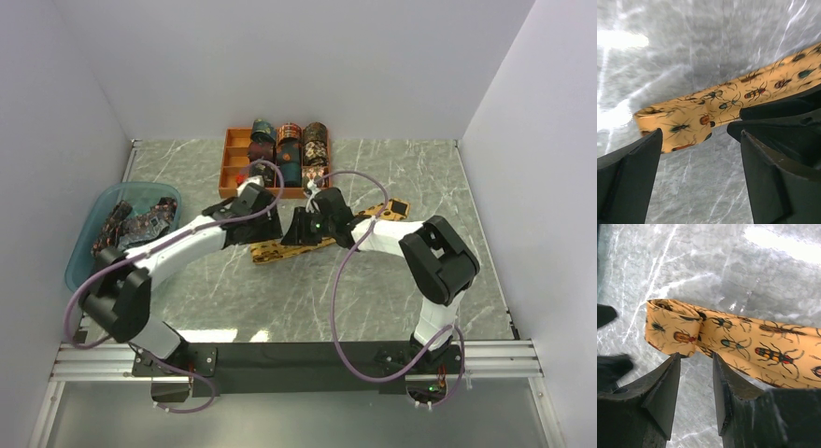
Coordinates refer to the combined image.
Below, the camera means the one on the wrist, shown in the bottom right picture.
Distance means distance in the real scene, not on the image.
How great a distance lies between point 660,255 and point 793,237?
162 mm

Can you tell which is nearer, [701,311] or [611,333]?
[701,311]

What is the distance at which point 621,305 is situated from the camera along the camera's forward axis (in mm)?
323

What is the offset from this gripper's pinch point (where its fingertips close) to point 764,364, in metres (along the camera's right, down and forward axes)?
(0.056, 0.006, 0.004)

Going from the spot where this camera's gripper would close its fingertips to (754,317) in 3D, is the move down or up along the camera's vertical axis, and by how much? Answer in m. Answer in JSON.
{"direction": "up", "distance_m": 0.034}

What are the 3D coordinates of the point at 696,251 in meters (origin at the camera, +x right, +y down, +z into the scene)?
(-0.013, -0.090, 0.194)

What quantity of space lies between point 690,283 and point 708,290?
0.093 ft

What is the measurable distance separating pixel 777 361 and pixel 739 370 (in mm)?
43

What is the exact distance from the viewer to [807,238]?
0.129m

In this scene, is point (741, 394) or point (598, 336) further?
point (598, 336)

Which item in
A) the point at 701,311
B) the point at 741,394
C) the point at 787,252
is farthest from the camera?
the point at 701,311

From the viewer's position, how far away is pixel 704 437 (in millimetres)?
236

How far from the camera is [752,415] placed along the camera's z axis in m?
0.047

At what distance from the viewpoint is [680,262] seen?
21.2cm

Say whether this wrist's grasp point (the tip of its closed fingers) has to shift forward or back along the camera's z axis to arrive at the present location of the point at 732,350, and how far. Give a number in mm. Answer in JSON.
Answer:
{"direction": "forward", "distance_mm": 22}

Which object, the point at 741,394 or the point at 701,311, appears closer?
the point at 741,394

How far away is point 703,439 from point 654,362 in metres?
0.130

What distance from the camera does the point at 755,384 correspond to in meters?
0.175

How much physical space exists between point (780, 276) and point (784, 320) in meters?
0.034

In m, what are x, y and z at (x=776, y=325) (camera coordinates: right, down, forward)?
(0.053, -0.008, 0.147)

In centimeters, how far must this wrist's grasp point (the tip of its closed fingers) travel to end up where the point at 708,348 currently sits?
4.5

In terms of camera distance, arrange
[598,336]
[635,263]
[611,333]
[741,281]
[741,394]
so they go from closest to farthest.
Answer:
1. [741,394]
2. [741,281]
3. [635,263]
4. [611,333]
5. [598,336]

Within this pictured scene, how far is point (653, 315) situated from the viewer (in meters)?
0.180

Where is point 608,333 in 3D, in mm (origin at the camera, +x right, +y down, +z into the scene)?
(-216, -7, 385)

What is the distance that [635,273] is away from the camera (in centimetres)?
27.6

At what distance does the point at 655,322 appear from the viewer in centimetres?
17.9

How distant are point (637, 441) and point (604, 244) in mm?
376
